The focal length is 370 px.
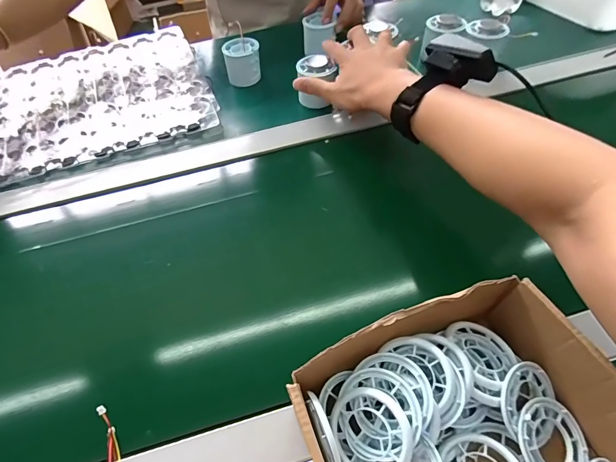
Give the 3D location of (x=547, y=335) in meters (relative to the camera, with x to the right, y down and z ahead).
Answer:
(0.169, 0.075, 0.287)

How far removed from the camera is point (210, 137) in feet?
1.709

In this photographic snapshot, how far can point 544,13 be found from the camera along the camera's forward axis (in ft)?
2.260

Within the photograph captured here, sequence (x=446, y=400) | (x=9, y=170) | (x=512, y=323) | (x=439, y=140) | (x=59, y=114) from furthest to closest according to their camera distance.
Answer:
(x=59, y=114)
(x=9, y=170)
(x=439, y=140)
(x=512, y=323)
(x=446, y=400)

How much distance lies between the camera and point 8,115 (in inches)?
20.11

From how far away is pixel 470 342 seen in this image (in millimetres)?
319

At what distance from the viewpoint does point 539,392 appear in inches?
11.81

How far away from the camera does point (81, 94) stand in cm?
54.4

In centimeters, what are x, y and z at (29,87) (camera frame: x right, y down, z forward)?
(-44.9, -23.1, 55.5)

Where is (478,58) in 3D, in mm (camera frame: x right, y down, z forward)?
(153, -157, 359)

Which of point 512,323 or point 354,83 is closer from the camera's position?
point 512,323

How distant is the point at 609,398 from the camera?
0.262m

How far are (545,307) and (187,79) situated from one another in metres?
0.540

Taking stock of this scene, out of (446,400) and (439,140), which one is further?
(439,140)

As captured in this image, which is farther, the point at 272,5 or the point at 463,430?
the point at 272,5

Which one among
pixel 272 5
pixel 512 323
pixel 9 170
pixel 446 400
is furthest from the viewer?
pixel 272 5

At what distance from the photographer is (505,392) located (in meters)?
0.280

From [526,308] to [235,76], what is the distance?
0.486 metres

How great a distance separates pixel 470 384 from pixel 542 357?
0.065 meters

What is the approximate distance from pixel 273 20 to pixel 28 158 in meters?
0.540

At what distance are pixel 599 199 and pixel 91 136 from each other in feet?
1.763

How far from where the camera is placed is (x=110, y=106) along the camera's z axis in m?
0.521

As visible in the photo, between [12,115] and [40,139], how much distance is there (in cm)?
9.3
